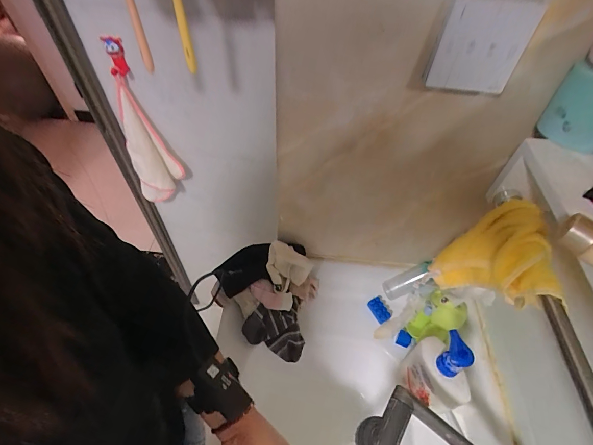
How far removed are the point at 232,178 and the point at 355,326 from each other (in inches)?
19.19

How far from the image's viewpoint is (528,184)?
1.258 feet

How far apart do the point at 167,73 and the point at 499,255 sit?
652 mm

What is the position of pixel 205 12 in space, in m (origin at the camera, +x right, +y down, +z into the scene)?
(-0.153, -0.354, 0.546)

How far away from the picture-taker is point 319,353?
0.646 meters

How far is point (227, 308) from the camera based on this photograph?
0.617 m

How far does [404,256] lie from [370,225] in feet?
0.426

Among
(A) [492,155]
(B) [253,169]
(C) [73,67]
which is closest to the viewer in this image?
(A) [492,155]

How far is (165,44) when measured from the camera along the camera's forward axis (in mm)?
591

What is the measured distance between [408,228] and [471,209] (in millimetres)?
109

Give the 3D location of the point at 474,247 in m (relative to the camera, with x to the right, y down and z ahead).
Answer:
(0.232, 0.033, 0.422)

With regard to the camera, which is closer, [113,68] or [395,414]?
[395,414]

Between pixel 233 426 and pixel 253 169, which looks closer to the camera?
pixel 233 426

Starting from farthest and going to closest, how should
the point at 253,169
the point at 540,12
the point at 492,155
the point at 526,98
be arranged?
the point at 253,169 → the point at 492,155 → the point at 526,98 → the point at 540,12

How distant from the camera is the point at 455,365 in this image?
1.424 feet

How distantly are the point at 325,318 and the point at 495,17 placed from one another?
0.539m

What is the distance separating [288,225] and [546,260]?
39.3 centimetres

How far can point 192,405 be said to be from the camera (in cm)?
40.3

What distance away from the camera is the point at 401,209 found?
55.5cm

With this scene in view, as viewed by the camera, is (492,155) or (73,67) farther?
(73,67)

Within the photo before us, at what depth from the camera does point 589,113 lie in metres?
0.334

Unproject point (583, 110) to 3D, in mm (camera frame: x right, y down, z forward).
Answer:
(298, -116, 337)

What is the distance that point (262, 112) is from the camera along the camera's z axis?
0.663 metres
